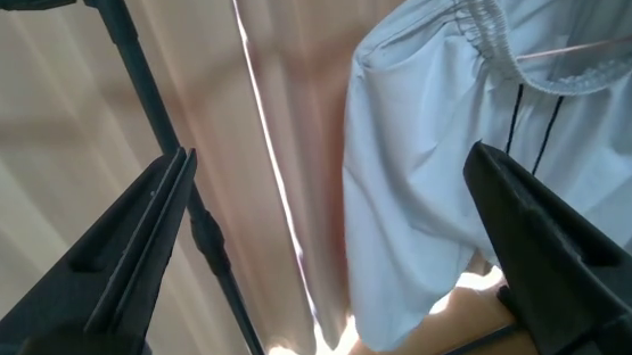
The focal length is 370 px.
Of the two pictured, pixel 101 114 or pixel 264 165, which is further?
pixel 264 165

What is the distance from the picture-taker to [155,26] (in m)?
0.52

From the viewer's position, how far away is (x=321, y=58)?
2.072 feet

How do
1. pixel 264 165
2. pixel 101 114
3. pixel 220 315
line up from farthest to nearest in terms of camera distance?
pixel 220 315, pixel 264 165, pixel 101 114

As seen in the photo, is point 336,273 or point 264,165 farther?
point 336,273

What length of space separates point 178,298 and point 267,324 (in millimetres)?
297

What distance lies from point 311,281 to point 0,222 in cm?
63.5

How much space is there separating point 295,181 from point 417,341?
2.385 ft

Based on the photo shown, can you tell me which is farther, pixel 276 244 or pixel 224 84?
pixel 276 244

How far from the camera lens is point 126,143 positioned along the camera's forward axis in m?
0.56

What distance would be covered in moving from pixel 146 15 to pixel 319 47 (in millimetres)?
270

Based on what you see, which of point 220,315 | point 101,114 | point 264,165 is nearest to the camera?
point 101,114

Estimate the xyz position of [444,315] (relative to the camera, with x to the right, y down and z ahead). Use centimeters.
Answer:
(40.5, 43.8, 117.7)

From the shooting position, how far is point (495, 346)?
1.08 m

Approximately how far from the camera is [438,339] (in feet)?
3.69

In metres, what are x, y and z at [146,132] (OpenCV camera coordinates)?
(-0.269, -0.071, 0.573)

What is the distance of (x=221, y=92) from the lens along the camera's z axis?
589 mm

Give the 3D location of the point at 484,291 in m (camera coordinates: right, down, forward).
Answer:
(0.550, 0.375, 1.222)

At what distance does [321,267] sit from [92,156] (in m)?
0.56

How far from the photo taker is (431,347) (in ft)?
3.65

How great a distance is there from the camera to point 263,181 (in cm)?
70.5

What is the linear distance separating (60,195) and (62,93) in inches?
6.82

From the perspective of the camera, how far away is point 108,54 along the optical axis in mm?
493
